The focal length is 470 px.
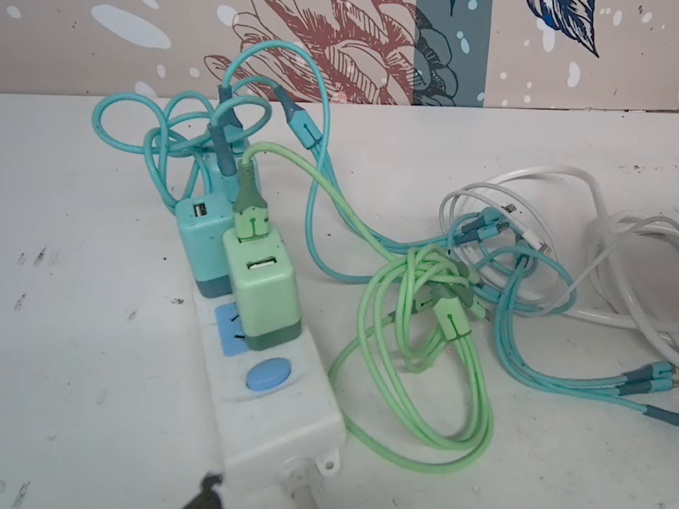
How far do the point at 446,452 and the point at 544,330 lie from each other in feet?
0.335

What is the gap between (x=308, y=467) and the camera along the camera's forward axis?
0.737ft

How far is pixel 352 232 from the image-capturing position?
0.357m

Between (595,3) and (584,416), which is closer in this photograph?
(584,416)

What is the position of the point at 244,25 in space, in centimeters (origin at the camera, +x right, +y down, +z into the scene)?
(-8.9, -21.9, 51.0)

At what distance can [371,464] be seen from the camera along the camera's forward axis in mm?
234

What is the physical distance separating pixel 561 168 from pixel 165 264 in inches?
13.06

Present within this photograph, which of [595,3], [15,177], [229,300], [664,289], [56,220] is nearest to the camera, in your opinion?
[229,300]

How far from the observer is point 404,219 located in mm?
366

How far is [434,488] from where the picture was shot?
0.222 meters

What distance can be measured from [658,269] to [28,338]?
40.4cm

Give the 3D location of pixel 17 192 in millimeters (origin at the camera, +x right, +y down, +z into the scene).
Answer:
(-222, -43, 404)

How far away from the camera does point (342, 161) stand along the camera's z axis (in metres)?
0.427

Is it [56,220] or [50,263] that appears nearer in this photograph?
[50,263]

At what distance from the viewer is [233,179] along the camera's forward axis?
0.793 ft

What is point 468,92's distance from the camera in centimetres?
54.1

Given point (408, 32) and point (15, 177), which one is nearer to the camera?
point (15, 177)

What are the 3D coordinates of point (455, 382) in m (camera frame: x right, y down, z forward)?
(0.067, 0.068, 0.260)

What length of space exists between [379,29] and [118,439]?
0.423 meters

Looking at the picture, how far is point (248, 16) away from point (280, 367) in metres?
0.389

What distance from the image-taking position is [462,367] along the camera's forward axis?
0.266 m

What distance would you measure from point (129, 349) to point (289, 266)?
4.70 inches

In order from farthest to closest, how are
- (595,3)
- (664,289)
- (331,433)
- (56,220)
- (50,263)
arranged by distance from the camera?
(595,3), (56,220), (50,263), (664,289), (331,433)
